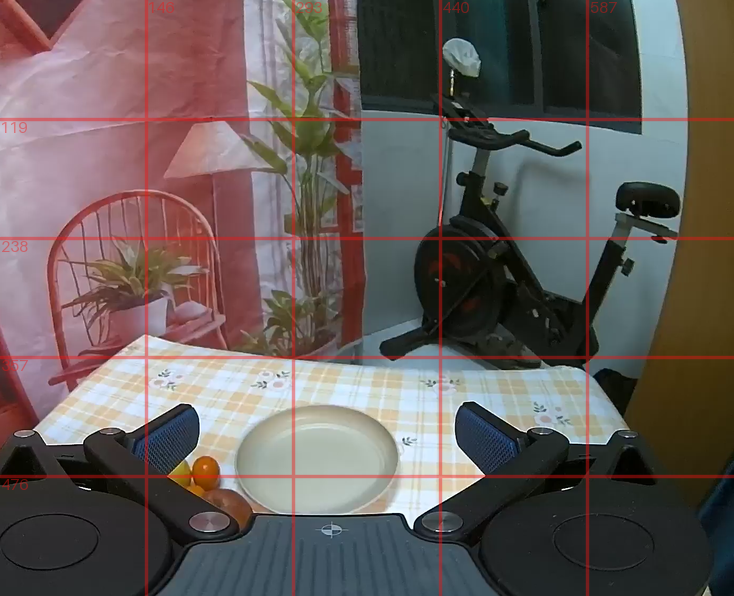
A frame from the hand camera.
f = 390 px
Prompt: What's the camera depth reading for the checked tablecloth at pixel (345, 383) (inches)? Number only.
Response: 25

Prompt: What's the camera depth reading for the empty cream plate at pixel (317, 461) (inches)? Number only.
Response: 18

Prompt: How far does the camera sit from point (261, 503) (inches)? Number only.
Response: 15

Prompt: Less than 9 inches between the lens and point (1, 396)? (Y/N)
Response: N.

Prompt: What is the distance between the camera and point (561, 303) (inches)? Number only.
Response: 45

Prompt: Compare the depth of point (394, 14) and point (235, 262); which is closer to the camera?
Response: point (235, 262)

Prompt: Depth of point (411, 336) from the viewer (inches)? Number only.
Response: 68

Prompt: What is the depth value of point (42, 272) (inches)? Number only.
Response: 23

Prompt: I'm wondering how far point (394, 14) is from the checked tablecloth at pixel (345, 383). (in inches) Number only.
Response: 68

